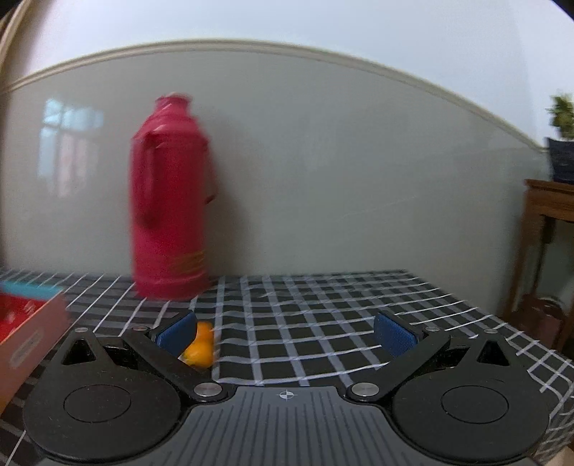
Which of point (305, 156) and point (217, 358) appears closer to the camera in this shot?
point (217, 358)

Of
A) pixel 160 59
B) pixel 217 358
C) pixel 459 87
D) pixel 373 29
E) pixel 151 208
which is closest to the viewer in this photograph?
pixel 217 358

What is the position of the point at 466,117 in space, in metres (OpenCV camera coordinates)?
(0.585, -0.422, 0.646)

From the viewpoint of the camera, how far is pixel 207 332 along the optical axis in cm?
29.3

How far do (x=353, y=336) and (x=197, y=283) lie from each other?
0.280m

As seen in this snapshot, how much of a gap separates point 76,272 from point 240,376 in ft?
1.665

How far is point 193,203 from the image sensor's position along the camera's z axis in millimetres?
426

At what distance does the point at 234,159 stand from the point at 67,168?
41.6 cm

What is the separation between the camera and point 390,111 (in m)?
0.592

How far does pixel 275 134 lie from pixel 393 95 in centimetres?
34.7

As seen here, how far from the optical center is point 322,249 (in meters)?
0.622

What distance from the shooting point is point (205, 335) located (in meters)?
0.287

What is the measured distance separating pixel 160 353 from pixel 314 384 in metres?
0.224

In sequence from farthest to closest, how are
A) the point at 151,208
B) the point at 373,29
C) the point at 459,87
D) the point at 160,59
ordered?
the point at 459,87, the point at 373,29, the point at 160,59, the point at 151,208

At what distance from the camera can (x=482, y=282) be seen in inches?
30.92

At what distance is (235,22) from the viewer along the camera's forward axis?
0.475 m

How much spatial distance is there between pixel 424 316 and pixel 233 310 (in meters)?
0.320

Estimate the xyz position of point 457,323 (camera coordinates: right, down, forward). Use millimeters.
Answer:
(287, 126, 370)

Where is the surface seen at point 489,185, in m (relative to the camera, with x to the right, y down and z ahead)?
(0.703, -0.217, 0.713)

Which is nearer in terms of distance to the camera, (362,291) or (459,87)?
(362,291)

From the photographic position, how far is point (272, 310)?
0.425 meters

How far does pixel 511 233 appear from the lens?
78.9 centimetres

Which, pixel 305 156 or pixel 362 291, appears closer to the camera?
pixel 362 291
